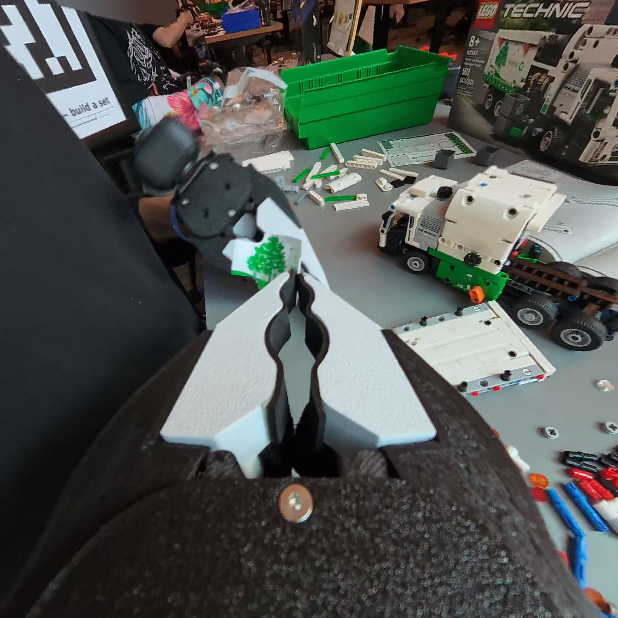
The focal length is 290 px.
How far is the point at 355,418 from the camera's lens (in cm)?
6.8

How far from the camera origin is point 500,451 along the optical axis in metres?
0.063

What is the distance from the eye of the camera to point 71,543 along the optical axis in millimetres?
47

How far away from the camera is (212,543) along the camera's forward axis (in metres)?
0.045

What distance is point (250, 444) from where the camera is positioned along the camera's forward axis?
0.069 meters

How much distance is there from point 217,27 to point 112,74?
2.852m

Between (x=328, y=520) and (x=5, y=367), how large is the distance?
0.171 meters

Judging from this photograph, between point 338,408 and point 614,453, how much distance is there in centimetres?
23.7

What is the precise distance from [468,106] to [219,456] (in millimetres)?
673

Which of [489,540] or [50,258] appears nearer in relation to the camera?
[489,540]

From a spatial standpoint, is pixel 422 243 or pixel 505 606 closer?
pixel 505 606

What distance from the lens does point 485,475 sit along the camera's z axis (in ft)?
0.191

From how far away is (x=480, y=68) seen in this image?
1.546 ft

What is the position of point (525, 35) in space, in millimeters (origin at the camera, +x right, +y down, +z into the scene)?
(301, -382, 402)

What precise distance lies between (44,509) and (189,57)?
59.65 inches

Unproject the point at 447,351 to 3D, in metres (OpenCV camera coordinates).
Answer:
(0.114, 0.035, 0.240)

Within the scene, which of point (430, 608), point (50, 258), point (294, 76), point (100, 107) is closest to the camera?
point (430, 608)

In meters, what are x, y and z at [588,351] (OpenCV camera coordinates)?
(0.222, 0.033, 0.233)

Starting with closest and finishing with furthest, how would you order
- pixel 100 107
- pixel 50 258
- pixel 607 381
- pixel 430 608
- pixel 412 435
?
pixel 430 608
pixel 412 435
pixel 50 258
pixel 607 381
pixel 100 107

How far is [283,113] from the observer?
1.868 ft

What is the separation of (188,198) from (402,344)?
9.25 inches

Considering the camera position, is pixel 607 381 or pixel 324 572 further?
pixel 607 381

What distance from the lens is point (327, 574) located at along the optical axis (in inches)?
1.67
